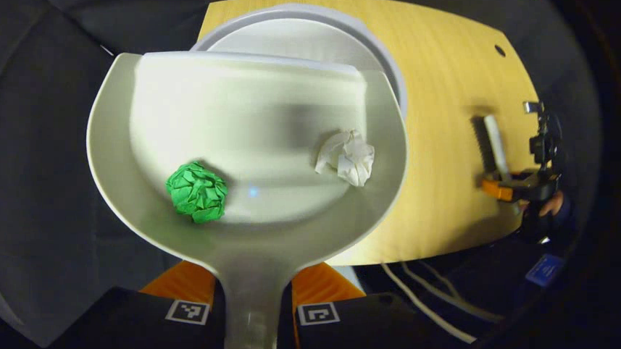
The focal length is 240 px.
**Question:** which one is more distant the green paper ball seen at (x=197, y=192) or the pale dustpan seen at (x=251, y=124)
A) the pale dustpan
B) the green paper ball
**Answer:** A) the pale dustpan

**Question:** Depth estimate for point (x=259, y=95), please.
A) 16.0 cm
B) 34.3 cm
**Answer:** A) 16.0 cm

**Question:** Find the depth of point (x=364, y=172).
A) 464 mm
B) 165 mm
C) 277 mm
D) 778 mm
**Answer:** B) 165 mm

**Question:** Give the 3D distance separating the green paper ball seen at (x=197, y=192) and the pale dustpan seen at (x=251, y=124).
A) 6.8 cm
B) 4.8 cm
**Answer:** A) 6.8 cm

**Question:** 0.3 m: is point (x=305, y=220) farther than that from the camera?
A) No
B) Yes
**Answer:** A) No

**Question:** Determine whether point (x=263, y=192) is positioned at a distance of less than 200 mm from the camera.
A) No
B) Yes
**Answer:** B) Yes

